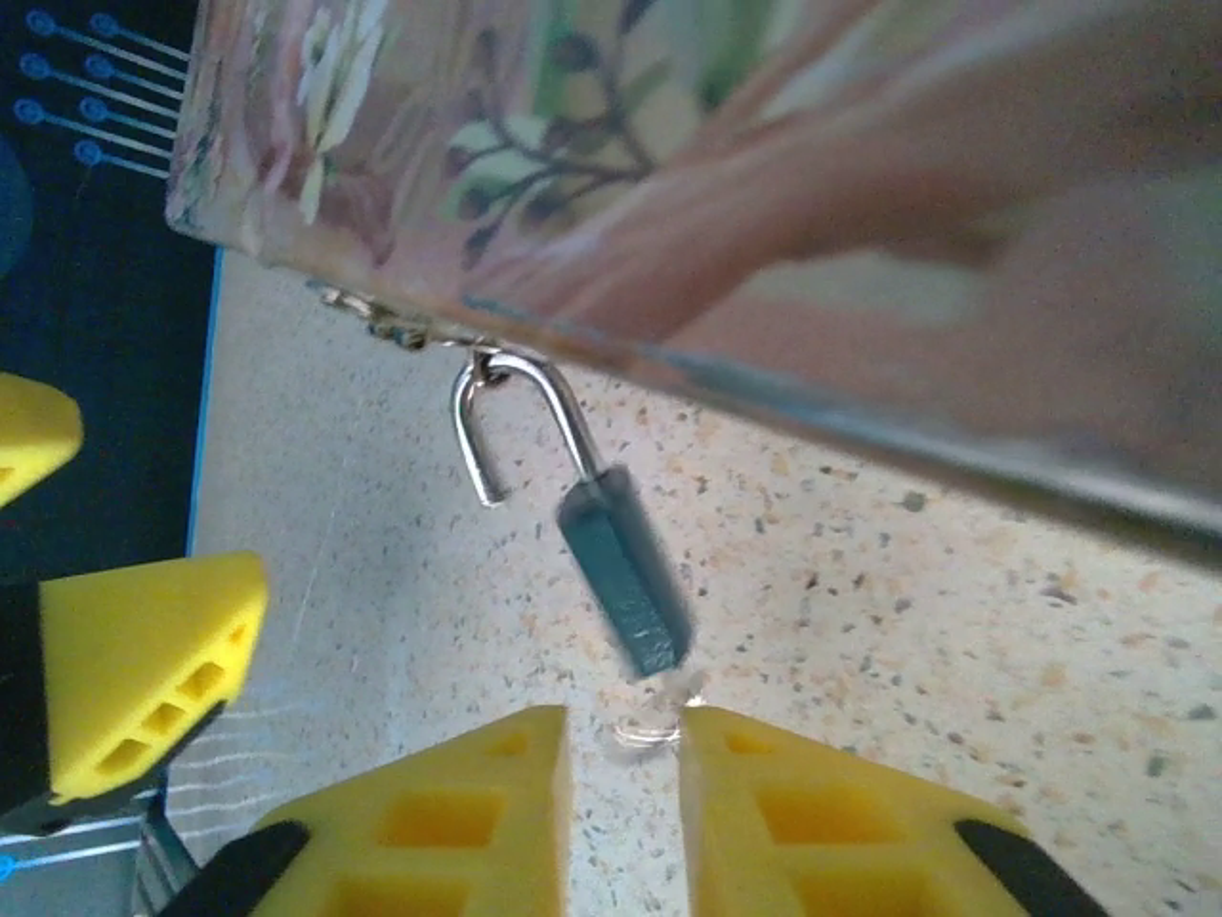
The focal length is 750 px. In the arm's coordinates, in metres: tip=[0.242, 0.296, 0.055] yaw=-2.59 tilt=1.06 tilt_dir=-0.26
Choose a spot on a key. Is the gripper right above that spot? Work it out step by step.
Key: pixel (650, 728)
Spot straight below the gripper: (844, 716)
Offset right in the image ~ -0.048 m
Offset up in the image ~ -0.006 m
Image right, in the arm's axes = (cos(yaw), sin(yaw)) = (cos(-2.59), sin(-2.59)) = (-0.852, -0.524)
Image up, in the arm's axes = (-sin(yaw), cos(yaw)) = (0.524, -0.852)
Move = offset right * image right + offset up * image up = -0.048 * (-0.852, -0.524) + (-0.006) * (0.524, -0.852) = (0.038, 0.030) m
New position = tip + move = (0.242, 0.296) + (0.038, 0.030) = (0.280, 0.326) m
Length of the move = sqrt(0.038**2 + 0.030**2) = 0.048 m
Lined up (within 0.02 m)? 0.048 >= 0.02, so no
